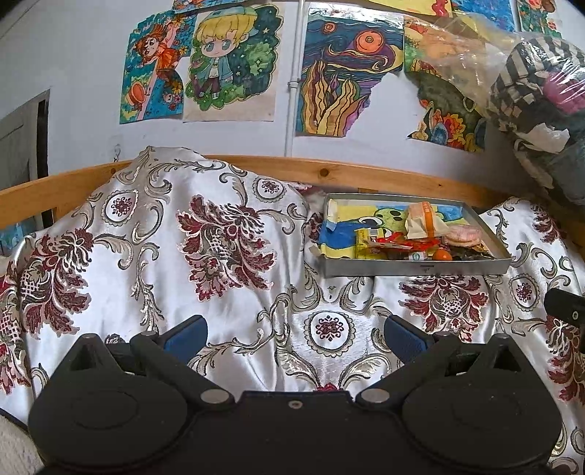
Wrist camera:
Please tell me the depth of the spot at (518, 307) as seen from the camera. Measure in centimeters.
34.9
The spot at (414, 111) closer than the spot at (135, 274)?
Nope
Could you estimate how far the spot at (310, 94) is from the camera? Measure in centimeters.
60.5
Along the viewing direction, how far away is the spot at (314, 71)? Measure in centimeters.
58.1
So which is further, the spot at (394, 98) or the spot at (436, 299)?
spot at (394, 98)
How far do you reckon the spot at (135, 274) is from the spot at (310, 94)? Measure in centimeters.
57.1
